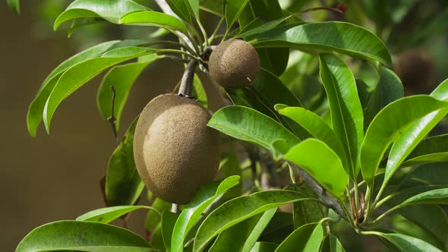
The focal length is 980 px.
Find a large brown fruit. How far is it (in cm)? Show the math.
Location: (175, 147)
Opposite edges: (171, 94), (179, 203)
Size in the image = √((179 − 171)² + (203 − 94)²) = 109 px
Real size ≈ 7.3 cm
Distance from the camera = focal length × real size / size in the image = 980 × 7.3 / 109 = 65.6 cm
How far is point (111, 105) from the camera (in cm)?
79.1
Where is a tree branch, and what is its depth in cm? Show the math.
Location: (320, 192)
Opposite edges: (291, 162), (348, 220)
Size in the image = √((348 − 291)² + (220 − 162)²) = 81 px
Real size ≈ 5.5 cm
Distance from the camera = focal length × real size / size in the image = 980 × 5.5 / 81 = 66.5 cm
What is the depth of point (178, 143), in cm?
65.0
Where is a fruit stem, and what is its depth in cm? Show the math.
Location: (187, 80)
Opposite edges: (183, 96), (193, 59)
Size in the image = √((193 − 183)² + (96 − 59)²) = 38 px
Real size ≈ 2.7 cm
Distance from the camera = focal length × real size / size in the image = 980 × 2.7 / 38 = 69.6 cm
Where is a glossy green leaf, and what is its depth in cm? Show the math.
Location: (329, 41)
Opposite edges: (257, 36), (385, 45)
Size in the image = √((385 − 257)² + (45 − 36)²) = 128 px
Real size ≈ 8.9 cm
Distance from the camera = focal length × real size / size in the image = 980 × 8.9 / 128 = 68.1 cm
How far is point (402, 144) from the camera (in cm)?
63.1
